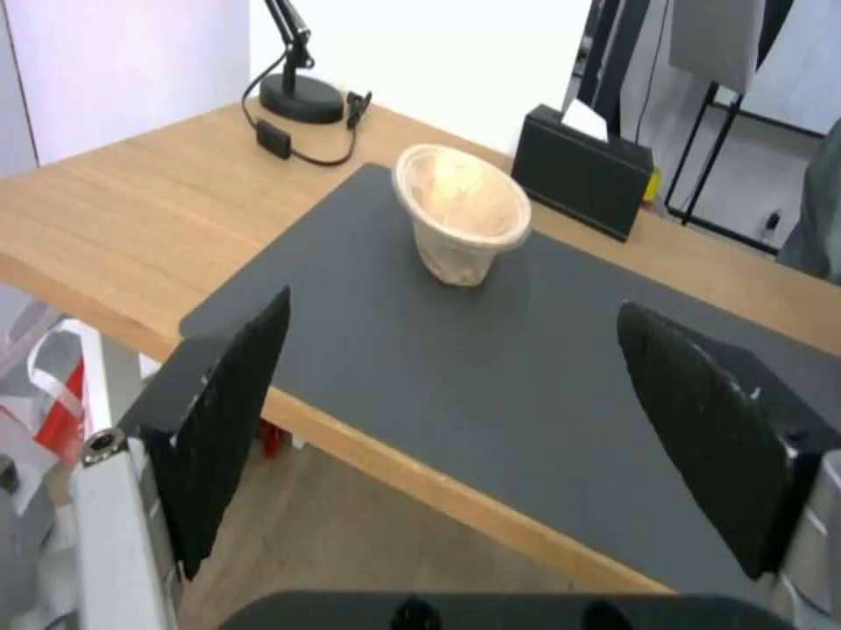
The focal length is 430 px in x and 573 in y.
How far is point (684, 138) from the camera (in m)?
2.589
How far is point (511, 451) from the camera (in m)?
0.327
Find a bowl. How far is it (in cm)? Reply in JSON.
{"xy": [462, 209], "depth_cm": 51.4}
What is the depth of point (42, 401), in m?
0.705
